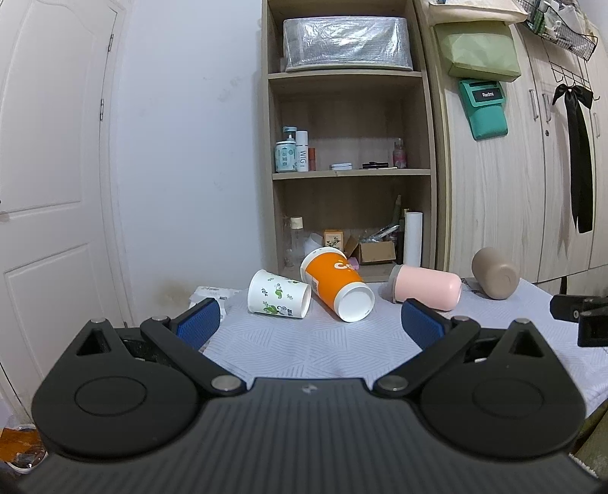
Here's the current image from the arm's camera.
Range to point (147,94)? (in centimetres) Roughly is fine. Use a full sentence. Point (147,94) has a depth from the camera of 108cm.
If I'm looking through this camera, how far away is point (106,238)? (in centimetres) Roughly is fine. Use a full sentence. The estimated depth of point (106,238) from the camera is 111cm.
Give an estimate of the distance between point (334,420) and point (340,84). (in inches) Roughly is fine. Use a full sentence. The distance separating point (334,420) and point (340,84) is roughly 37in.
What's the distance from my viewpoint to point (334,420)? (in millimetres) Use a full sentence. Along the camera's viewing axis, point (334,420) is 48mm out.
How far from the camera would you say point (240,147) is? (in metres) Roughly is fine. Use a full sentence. The estimated depth of point (240,147) from the camera is 1.12m.
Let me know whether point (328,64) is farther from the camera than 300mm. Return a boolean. True
